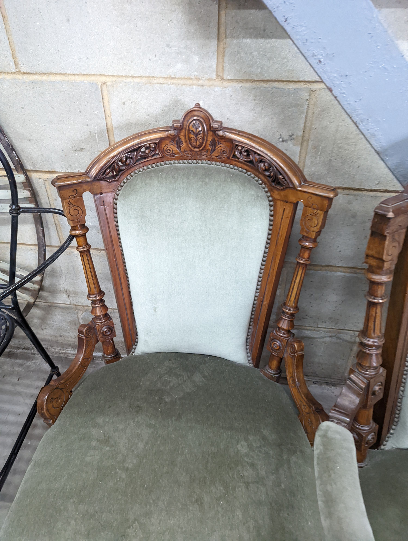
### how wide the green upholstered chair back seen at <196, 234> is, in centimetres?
Somewhere near 47.4 cm.

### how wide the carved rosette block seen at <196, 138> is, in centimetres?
Somewhere near 12.1 cm.

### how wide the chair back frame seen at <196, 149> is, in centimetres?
Somewhere near 45.6 cm.

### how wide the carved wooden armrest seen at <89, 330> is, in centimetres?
Somewhere near 6.3 cm.

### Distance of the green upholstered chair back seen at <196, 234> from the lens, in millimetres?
The camera is 769 mm from the green upholstered chair back seen at <196, 234>.

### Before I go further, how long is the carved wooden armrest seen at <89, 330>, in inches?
Around 19.4 in, longest side.

